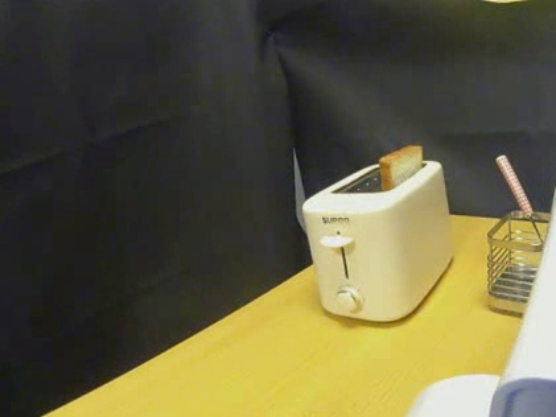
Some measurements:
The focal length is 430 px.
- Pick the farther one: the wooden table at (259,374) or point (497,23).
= point (497,23)
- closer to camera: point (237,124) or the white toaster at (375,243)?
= white toaster at (375,243)
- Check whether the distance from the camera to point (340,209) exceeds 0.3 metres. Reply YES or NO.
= YES.
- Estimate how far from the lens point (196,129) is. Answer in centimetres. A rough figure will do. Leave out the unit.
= 84
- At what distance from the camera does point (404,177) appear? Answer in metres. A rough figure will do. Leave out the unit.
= 0.49
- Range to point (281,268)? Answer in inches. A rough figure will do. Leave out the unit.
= 39
